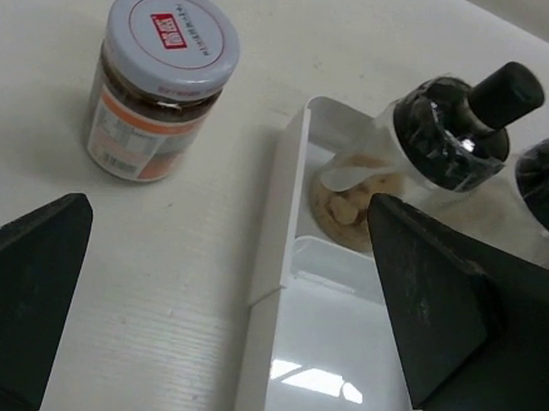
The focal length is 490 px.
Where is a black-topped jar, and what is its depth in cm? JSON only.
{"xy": [436, 143], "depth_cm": 23.4}
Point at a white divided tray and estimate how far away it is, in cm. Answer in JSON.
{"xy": [322, 381], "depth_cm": 25.9}
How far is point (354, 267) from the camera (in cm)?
27.7
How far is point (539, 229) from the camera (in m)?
0.262
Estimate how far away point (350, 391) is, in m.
0.262
